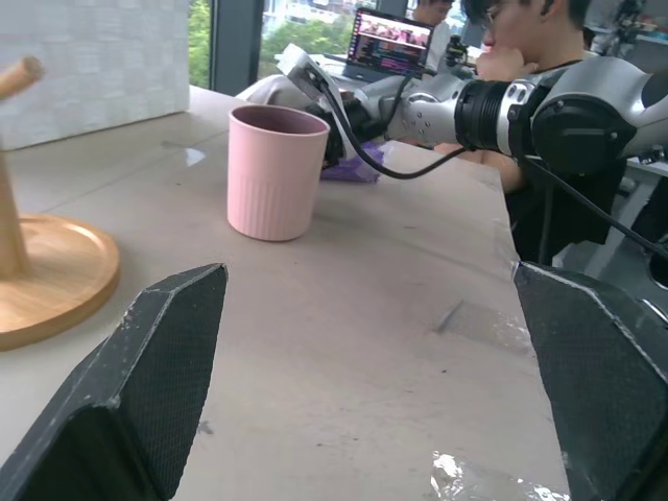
Pixel column 400, row 246 lies at a distance from the person located at column 550, row 44 of about 27.8 inches.
The depth at the person located at column 550, row 44 is 32.5 inches.
Of pixel column 400, row 246 and pixel column 565, row 373, the one sitting further away is pixel column 400, row 246.
Of pixel column 25, row 125 and pixel column 520, row 154, the one sitting further away is pixel column 25, row 125.
Looking through the camera, pixel column 458, row 291 is about 13.7 inches away.
Looking through the camera, pixel column 457, row 220 is about 18.4 inches away.
The range from the camera to pixel column 73, row 135 is 18.6 inches.
Pixel column 457, row 220 and pixel column 458, row 291 are 5.6 inches apart.
